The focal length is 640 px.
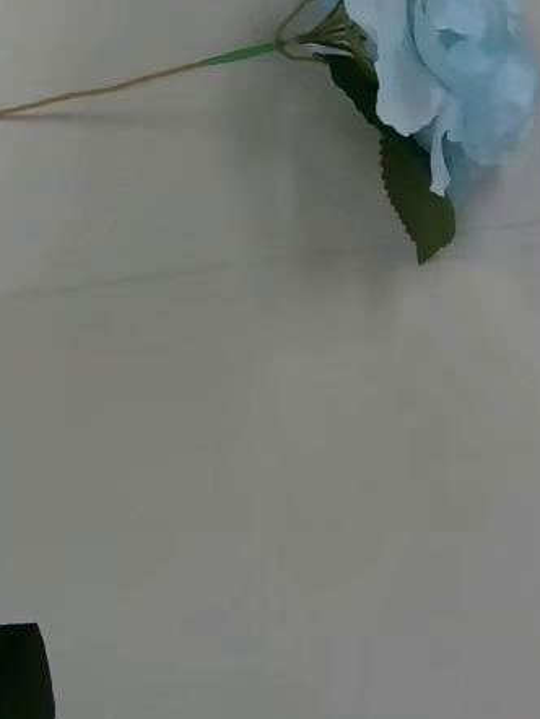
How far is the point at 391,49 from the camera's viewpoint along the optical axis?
0.218m

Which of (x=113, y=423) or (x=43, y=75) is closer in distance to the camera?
(x=113, y=423)

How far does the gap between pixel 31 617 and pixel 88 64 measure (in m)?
0.292

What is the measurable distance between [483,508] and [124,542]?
16.0 centimetres

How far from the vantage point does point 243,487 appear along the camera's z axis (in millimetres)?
292

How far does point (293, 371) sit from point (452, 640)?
0.131 metres

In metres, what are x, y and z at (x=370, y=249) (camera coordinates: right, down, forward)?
(0.048, -0.053, 0.304)

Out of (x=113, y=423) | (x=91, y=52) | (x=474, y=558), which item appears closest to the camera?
(x=474, y=558)

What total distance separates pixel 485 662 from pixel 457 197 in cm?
20.4

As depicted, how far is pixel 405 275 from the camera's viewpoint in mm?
298

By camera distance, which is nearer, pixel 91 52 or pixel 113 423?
pixel 113 423

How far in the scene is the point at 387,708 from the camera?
0.263 meters

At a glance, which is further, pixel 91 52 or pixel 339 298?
pixel 91 52

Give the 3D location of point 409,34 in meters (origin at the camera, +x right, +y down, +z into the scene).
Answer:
(0.050, -0.117, 0.222)

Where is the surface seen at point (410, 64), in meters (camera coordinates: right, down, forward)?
(0.051, -0.107, 0.224)

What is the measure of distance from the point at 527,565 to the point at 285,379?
12.9cm

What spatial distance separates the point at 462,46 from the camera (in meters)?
0.228

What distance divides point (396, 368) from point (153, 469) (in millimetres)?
121

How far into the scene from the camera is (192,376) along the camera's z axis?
30.8cm

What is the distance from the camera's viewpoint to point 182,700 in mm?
279

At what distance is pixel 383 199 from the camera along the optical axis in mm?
307

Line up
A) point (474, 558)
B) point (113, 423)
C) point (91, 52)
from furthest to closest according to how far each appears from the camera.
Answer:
point (91, 52)
point (113, 423)
point (474, 558)

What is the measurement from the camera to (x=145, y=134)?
34.1 cm
